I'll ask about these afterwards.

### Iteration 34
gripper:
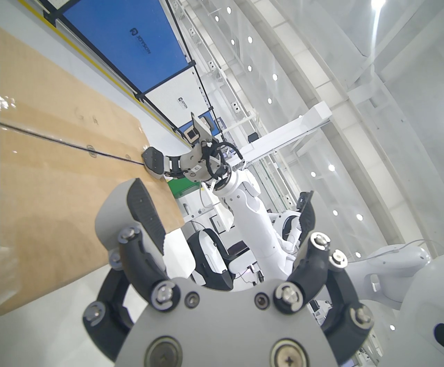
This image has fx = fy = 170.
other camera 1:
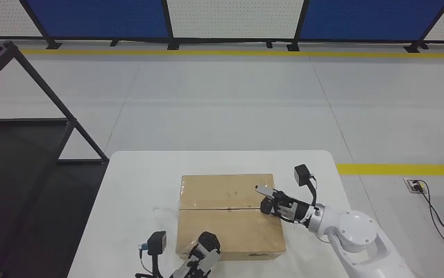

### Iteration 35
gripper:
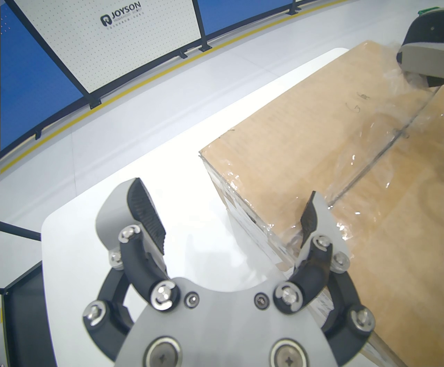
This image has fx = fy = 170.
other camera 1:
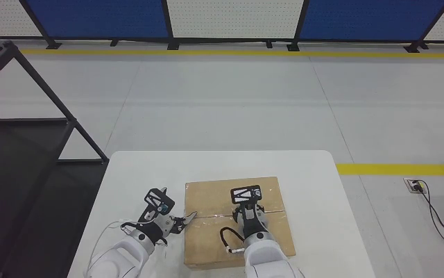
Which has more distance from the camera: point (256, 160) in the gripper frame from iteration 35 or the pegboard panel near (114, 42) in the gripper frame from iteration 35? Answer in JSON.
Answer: {"value": "pegboard panel near (114, 42) in the gripper frame from iteration 35"}
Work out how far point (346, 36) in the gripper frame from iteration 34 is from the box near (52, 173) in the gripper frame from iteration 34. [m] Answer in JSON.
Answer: {"value_m": 6.4}
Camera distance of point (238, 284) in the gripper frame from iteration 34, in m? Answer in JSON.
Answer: {"value_m": 3.2}
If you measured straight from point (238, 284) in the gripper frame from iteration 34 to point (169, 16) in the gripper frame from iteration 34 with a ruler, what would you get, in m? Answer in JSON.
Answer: {"value_m": 4.3}
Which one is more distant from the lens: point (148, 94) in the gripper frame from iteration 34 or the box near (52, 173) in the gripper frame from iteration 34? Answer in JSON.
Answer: {"value": "point (148, 94) in the gripper frame from iteration 34"}
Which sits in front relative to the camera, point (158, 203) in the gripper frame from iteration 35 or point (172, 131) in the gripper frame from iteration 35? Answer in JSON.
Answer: {"value": "point (158, 203) in the gripper frame from iteration 35"}
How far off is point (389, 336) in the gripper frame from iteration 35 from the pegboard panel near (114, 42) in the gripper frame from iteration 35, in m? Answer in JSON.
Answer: {"value_m": 2.5}
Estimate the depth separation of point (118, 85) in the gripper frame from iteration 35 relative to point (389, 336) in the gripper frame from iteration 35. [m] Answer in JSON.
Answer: {"value_m": 1.8}
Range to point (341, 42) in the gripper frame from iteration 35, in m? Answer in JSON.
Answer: {"value_m": 1.7}
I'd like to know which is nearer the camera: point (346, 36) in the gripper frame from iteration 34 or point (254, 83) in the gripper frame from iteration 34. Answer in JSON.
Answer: {"value": "point (346, 36) in the gripper frame from iteration 34"}
